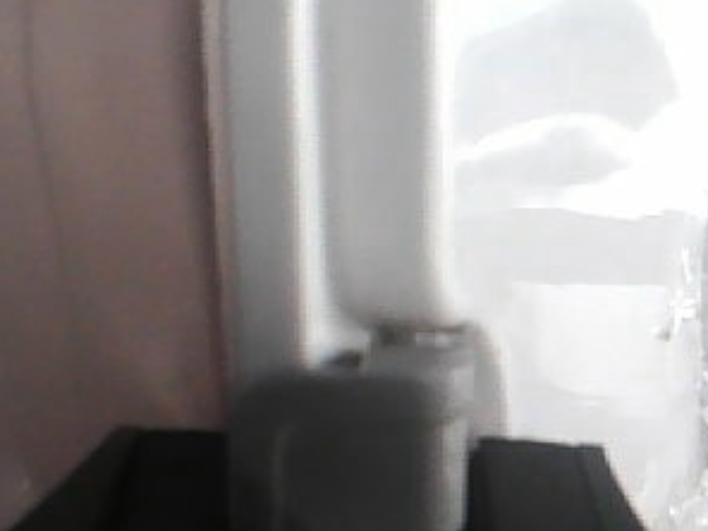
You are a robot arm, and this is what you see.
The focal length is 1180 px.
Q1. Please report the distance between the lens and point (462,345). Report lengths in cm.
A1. Approximately 11.1 cm

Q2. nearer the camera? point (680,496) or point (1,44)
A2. Point (1,44)

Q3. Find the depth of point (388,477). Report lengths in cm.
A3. Approximately 10.0 cm

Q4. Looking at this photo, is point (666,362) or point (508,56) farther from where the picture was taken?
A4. Point (666,362)

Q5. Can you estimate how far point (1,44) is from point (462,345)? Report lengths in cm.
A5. Approximately 5.3 cm

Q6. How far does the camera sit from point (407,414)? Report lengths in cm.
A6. Approximately 10.1 cm

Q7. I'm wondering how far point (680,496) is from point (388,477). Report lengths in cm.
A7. Approximately 8.9 cm

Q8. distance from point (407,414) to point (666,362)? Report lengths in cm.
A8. Approximately 7.1 cm

